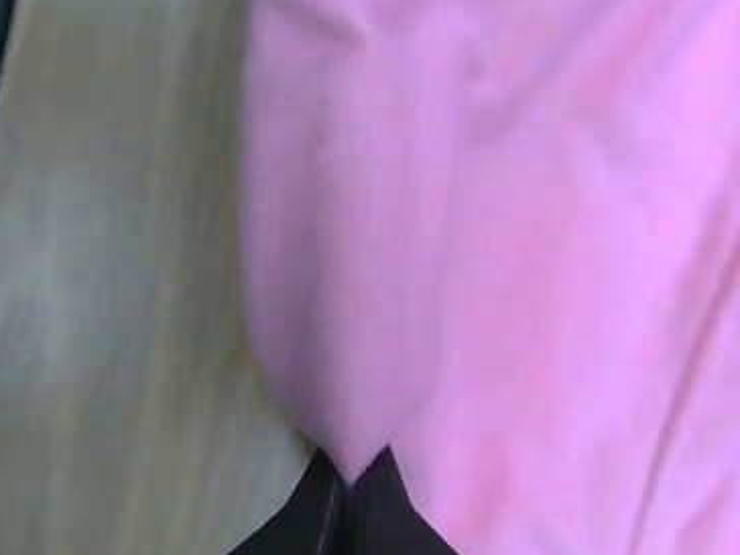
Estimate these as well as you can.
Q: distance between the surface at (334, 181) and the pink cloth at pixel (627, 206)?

~76 mm.

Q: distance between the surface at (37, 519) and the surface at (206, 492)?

~42 mm.

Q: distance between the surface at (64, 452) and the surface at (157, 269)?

~52 mm.

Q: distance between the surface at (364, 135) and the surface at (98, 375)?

~87 mm.

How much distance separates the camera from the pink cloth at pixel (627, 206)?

~195 mm.

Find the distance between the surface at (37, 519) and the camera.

~198 mm.

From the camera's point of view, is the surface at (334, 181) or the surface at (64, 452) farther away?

The surface at (64, 452).

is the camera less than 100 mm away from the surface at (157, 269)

No.

